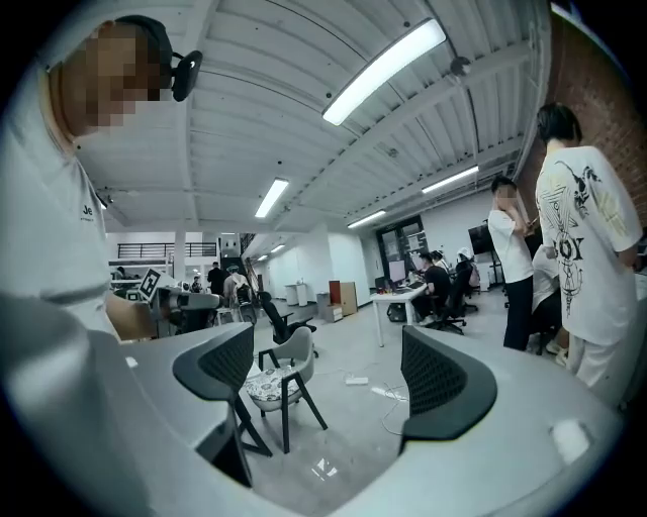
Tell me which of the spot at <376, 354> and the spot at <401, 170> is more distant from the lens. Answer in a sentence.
The spot at <401, 170> is more distant.
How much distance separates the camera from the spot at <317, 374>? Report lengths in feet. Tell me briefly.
Close to 5.1 ft.
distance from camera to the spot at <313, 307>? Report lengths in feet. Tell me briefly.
Somewhere near 15.4 ft.
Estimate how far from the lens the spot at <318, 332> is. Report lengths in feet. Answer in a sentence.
The spot at <318, 332> sits about 9.7 ft away.
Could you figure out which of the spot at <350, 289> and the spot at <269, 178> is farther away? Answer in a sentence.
The spot at <350, 289> is the farther one.
